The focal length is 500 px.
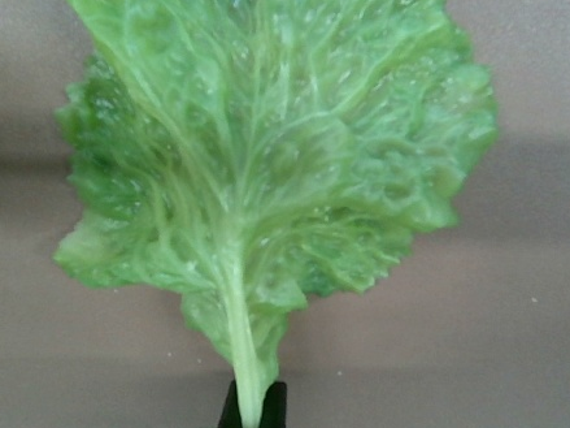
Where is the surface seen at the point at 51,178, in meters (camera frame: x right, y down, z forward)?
(-0.068, -0.010, 0.147)

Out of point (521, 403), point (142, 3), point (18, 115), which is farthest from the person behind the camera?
point (521, 403)

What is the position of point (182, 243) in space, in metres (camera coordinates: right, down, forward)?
(-0.027, 0.008, 0.134)

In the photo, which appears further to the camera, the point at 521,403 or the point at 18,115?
the point at 521,403

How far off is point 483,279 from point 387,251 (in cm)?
3.6

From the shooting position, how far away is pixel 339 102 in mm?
126

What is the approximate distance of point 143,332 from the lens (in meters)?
0.159

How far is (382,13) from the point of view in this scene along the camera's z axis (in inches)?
4.92

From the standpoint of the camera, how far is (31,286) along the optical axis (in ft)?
0.511

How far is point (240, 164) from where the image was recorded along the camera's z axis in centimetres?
12.6

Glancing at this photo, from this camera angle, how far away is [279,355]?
0.526 ft

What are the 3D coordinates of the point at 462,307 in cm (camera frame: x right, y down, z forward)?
(5.6, 2.9, 15.6)

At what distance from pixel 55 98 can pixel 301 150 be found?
0.233 ft

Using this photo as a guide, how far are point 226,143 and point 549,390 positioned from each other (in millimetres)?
134

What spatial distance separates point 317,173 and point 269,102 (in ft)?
0.069

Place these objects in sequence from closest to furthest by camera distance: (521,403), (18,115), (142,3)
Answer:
(142,3)
(18,115)
(521,403)

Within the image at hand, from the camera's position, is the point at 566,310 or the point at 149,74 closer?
the point at 149,74

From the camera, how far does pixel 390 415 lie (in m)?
0.167

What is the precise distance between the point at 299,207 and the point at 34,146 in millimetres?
79

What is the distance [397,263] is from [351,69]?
0.179 ft

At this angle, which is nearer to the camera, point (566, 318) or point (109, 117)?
point (109, 117)

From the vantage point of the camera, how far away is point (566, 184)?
14.5 centimetres

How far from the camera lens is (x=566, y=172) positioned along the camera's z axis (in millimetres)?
144
